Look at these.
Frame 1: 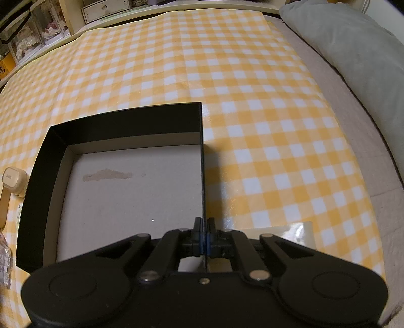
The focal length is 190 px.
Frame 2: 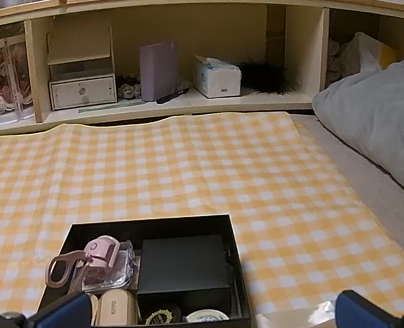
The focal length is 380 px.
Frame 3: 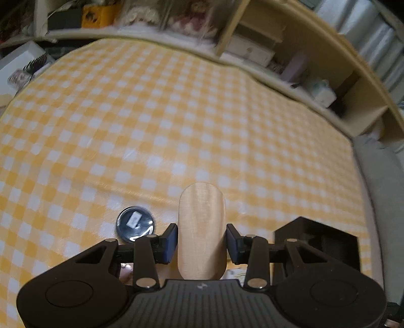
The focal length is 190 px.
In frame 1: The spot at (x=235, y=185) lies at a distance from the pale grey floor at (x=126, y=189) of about 4.9 inches.
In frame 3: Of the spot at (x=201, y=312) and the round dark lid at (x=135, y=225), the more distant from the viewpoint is the round dark lid at (x=135, y=225).
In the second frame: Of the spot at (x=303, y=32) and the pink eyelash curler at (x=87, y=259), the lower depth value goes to the pink eyelash curler at (x=87, y=259).
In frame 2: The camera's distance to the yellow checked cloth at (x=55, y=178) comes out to 25.6 inches.
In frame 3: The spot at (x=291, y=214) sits 13.0 inches from the camera.
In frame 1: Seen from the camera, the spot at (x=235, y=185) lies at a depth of 8.1 inches.
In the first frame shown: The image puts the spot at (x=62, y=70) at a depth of 12.1 inches.
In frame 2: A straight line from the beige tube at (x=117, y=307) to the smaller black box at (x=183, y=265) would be 3.5 inches long.
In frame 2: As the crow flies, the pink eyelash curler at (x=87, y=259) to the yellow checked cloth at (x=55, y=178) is 11.9 inches.
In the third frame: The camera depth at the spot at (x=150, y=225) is 8.6 inches.
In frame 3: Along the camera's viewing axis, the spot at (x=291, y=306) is 1.8 inches out.
